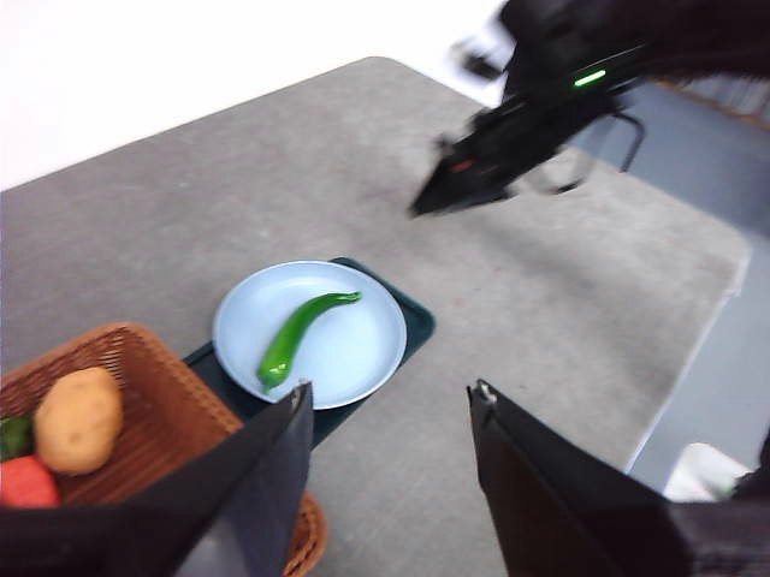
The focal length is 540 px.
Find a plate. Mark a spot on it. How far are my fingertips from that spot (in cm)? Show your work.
Where the fingertips would meet: pixel (393, 399), depth: about 13.3 cm
Plate: pixel (351, 348), depth: about 60.3 cm
Ahead = object depth - fingertip depth = 60.3 - 13.3 = 47.0 cm
Right of the fingertips: about -4.7 cm
Down from the fingertips: about 3.8 cm
Straight-line distance = sqrt(ahead^2 + right^2 + down^2) = sqrt(47.0^2 + (-4.7)^2 + 3.8^2) = 47.4 cm
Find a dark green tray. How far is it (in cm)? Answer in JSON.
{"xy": [421, 323], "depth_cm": 64.2}
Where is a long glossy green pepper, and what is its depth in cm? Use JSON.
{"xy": [273, 369], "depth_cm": 54.7}
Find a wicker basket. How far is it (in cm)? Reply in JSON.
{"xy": [175, 420], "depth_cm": 49.5}
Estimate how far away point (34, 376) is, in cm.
46.8
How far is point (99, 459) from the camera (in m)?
0.45
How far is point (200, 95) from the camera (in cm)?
87.4
